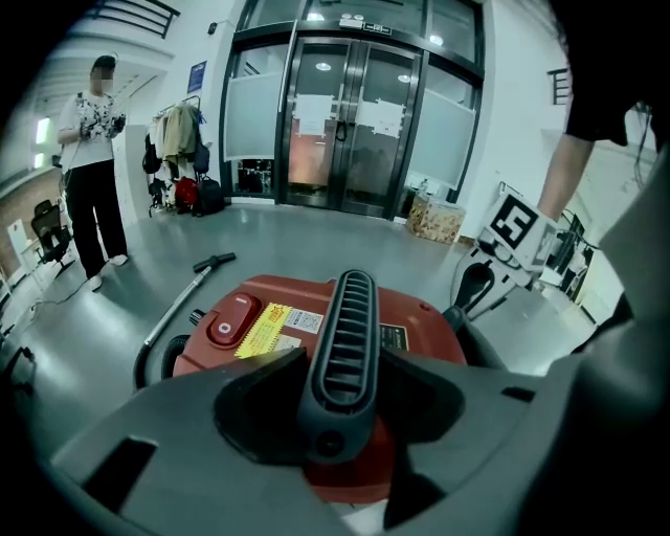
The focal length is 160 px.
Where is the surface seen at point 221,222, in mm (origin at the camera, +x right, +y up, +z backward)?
(-1289, 496, -1452)

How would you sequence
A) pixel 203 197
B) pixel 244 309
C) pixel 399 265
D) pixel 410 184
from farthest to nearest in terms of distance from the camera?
pixel 410 184
pixel 203 197
pixel 399 265
pixel 244 309

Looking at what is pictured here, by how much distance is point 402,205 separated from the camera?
7.128 ft

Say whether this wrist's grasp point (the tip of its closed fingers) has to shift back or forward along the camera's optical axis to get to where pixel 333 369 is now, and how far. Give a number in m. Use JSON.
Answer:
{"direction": "back", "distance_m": 0.037}

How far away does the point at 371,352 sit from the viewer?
0.075 meters

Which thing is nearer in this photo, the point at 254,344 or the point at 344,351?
the point at 344,351

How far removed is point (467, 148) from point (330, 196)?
7.107ft

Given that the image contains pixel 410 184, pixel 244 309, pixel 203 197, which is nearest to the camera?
pixel 244 309

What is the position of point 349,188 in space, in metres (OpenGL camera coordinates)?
(0.135, 1.122, -2.101)

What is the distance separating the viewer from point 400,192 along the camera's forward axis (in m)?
2.010

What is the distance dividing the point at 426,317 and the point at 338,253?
3.465 feet

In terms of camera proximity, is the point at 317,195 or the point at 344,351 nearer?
the point at 344,351

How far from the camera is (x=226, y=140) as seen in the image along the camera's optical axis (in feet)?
5.505

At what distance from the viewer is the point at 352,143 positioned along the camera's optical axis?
5.753 ft

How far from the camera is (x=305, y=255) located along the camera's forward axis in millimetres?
1092

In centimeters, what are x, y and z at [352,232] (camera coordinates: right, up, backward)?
(13.0, 36.1, -159.9)

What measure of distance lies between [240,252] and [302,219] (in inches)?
36.23

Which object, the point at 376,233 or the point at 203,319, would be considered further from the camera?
the point at 376,233

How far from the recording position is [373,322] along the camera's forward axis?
87 mm

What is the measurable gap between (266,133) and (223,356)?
2.653 metres

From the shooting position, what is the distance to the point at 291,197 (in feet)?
7.237

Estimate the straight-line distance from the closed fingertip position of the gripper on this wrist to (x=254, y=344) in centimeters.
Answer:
7.6

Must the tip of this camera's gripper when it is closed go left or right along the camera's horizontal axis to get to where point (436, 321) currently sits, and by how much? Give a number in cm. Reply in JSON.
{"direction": "right", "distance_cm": 9.0}

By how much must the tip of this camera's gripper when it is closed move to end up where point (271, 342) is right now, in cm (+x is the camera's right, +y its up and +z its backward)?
(-6.2, -0.7, -0.4)

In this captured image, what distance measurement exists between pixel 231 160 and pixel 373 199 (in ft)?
7.447

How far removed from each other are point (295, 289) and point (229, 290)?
2.485 feet

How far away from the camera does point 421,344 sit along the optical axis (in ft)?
0.363
